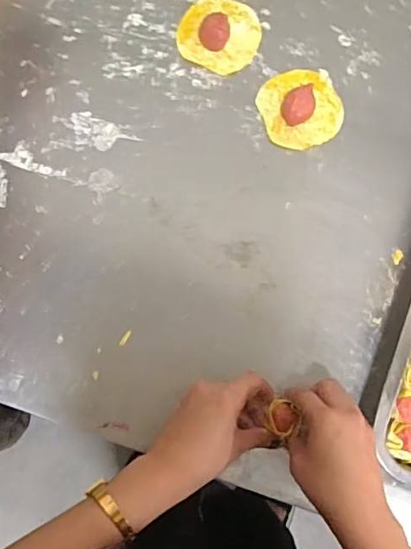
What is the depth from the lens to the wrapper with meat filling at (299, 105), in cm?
53.2
